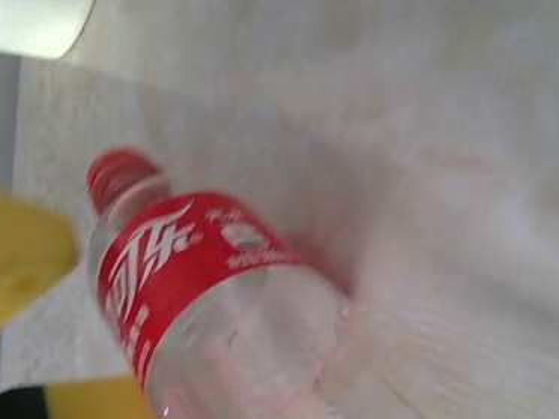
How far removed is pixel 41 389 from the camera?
0.726ft

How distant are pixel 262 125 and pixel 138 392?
110 mm

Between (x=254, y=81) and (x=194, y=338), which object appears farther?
(x=254, y=81)

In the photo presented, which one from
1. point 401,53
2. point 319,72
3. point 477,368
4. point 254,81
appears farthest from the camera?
point 254,81

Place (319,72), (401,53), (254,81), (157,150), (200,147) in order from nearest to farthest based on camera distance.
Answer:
1. (401,53)
2. (319,72)
3. (254,81)
4. (200,147)
5. (157,150)

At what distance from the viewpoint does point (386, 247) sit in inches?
6.65

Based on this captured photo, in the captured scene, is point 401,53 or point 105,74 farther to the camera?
point 105,74

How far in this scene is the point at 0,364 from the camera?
0.646m

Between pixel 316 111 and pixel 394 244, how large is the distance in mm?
58

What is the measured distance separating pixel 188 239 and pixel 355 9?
0.294 feet

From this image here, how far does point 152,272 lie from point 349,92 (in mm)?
83

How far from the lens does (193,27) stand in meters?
0.281

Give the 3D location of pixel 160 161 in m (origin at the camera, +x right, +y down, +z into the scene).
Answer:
(-0.060, -0.024, 0.303)

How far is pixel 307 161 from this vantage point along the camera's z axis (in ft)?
0.666

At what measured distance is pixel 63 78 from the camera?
45.5cm

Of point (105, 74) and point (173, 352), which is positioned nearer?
point (173, 352)

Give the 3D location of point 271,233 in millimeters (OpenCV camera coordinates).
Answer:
(-2, 7, 170)

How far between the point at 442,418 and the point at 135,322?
84 mm

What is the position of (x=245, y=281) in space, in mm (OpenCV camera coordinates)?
(-9, 18, 149)

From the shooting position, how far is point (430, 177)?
0.519 feet

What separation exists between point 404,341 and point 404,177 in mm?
46

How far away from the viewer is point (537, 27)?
136mm

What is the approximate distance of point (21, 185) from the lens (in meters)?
0.553
